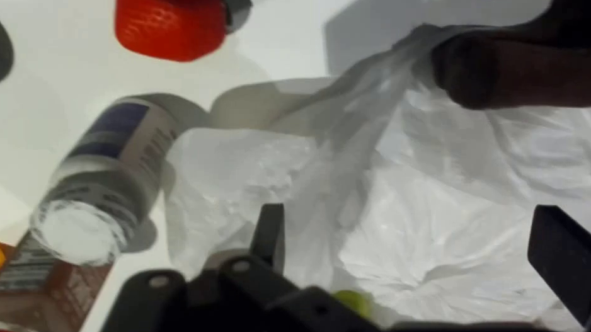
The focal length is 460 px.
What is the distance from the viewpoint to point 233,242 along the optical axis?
0.22m

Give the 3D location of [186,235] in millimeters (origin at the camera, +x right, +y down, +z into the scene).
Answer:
(-55, 35, 238)

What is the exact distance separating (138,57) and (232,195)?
8.7 centimetres

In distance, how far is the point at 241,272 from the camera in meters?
0.11

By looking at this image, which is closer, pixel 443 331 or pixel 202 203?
pixel 443 331

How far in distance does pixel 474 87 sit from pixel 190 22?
0.374ft

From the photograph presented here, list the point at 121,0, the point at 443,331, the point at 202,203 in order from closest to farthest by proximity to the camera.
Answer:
the point at 443,331 < the point at 121,0 < the point at 202,203

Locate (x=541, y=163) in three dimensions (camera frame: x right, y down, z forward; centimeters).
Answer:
(13.0, -0.1, 23.8)

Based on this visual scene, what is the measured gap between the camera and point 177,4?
18.0 cm

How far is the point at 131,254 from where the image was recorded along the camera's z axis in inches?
13.00

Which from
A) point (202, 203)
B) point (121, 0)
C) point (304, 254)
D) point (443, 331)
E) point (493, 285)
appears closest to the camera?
point (443, 331)

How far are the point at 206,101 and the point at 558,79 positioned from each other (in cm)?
17.1

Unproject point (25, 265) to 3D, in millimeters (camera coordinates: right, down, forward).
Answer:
(-148, 55, 264)

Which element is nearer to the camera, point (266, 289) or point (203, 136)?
point (266, 289)

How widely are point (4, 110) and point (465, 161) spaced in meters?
0.26

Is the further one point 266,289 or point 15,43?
point 15,43

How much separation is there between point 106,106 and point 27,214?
0.357 feet

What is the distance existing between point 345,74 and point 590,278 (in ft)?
0.50

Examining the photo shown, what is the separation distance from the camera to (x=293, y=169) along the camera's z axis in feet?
0.69

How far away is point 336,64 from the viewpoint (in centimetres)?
23.7

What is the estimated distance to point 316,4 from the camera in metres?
0.22

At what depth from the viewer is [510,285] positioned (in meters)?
0.33

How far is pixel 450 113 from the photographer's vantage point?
0.24 meters
